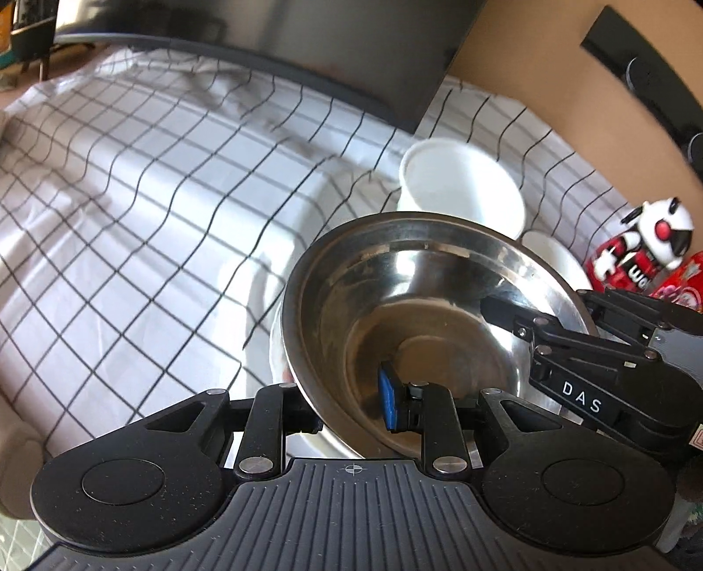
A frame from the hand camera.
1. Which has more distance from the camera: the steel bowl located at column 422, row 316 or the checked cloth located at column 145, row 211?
The checked cloth is further.
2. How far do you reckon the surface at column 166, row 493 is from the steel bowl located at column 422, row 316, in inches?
roughly 6.6 in
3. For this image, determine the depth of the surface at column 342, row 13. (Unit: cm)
It's roughly 26.0 cm from the lens.
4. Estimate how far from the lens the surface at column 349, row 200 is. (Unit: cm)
It's 33.5 cm away.
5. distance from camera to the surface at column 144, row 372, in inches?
I'd say 7.9 in.
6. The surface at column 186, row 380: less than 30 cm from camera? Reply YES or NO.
YES
